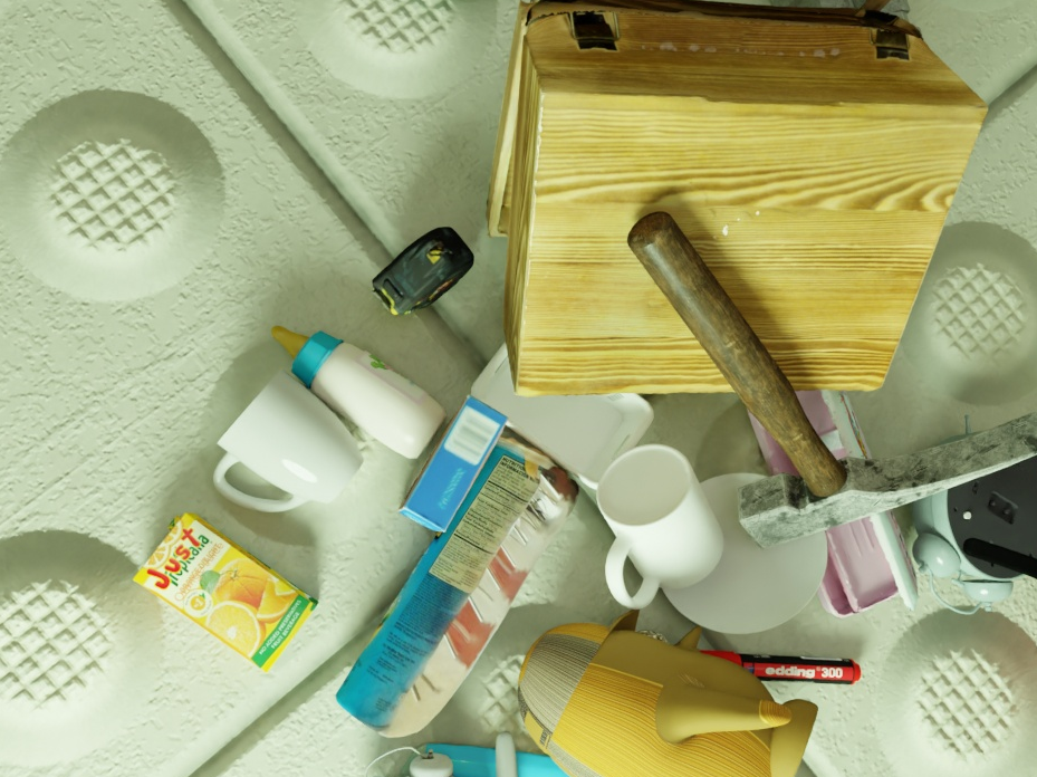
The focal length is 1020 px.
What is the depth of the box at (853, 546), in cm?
81.8
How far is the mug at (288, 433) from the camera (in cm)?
76.1
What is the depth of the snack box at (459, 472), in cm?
73.4
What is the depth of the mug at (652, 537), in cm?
76.9
